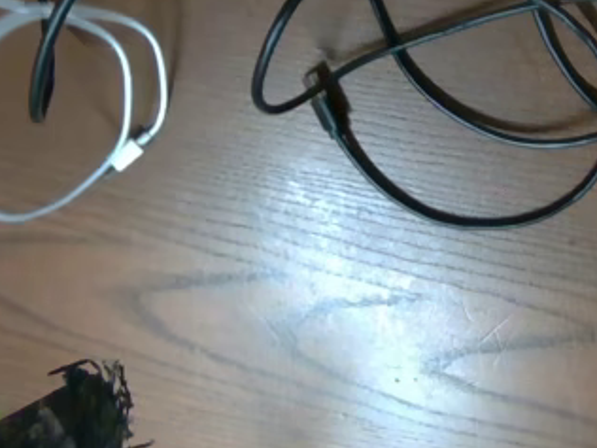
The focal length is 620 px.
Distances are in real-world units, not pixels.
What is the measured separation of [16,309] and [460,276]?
285 millimetres

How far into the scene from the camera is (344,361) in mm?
381

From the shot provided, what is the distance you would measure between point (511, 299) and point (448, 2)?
0.165 m

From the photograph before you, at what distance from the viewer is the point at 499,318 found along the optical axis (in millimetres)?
341

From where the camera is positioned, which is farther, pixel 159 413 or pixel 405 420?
pixel 159 413

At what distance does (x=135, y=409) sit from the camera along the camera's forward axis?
440 mm

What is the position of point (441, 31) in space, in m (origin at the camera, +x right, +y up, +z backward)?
(0.069, 0.094, -0.287)

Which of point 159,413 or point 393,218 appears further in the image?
point 159,413

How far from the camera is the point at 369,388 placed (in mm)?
384

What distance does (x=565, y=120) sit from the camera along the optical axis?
11.38 inches

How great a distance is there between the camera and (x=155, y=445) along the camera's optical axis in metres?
0.448

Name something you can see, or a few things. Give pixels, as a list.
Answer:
- white cable (14, 216)
- black cables (548, 91)

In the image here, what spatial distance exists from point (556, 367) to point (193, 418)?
0.783 feet

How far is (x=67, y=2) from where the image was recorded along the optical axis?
315mm

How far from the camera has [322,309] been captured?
14.58 inches

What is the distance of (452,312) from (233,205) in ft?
0.458

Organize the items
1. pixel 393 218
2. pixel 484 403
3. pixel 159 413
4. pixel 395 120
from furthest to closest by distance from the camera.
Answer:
1. pixel 159 413
2. pixel 484 403
3. pixel 393 218
4. pixel 395 120

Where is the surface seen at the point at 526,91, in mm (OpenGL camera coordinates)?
(113, 66, -289)
